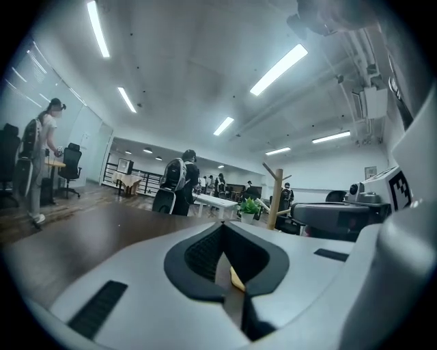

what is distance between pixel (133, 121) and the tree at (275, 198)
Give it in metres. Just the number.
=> 5.57
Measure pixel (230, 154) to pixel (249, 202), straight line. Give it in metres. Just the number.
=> 4.85
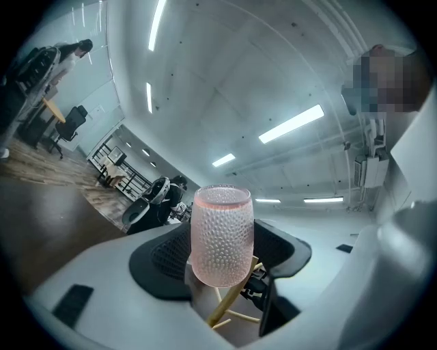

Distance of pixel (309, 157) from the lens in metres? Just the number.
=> 2.38
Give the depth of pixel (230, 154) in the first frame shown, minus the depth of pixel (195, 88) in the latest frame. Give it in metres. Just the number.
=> 2.96
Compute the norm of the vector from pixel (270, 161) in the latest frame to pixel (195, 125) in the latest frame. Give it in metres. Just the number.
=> 3.11
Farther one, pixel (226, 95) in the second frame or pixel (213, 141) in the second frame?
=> pixel (213, 141) in the second frame
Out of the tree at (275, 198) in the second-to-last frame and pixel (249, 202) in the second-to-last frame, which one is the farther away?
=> pixel (249, 202) in the second-to-last frame
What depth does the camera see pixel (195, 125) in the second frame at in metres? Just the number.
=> 3.83
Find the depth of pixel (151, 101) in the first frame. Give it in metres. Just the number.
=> 3.10
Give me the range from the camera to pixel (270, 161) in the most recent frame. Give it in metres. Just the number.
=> 3.26
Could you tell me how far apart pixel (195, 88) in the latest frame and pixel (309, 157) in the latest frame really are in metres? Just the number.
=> 3.84
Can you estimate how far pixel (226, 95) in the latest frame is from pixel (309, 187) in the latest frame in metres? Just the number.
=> 4.13
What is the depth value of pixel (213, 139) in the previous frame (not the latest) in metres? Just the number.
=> 5.07
